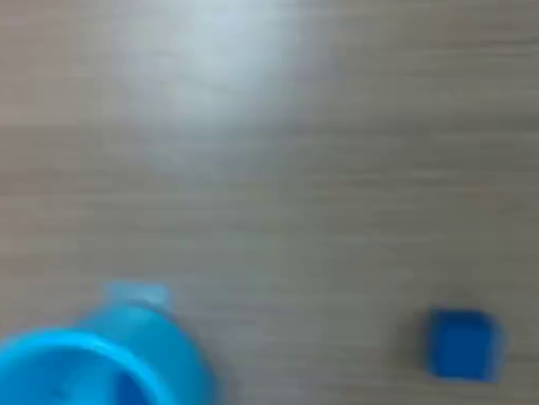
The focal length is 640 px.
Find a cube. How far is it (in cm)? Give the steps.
Pixel: (466, 337)
Edges: (466, 310), (466, 380)
Size in pixels = 380 - 310 = 70 px
Actual size ≈ 3.3 cm
Depth = focal length × actual size / size in pixels = 640 × 3.3 / 70 = 30.2 cm
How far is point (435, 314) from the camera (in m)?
0.307
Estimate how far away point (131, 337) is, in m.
0.277
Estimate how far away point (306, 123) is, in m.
0.300
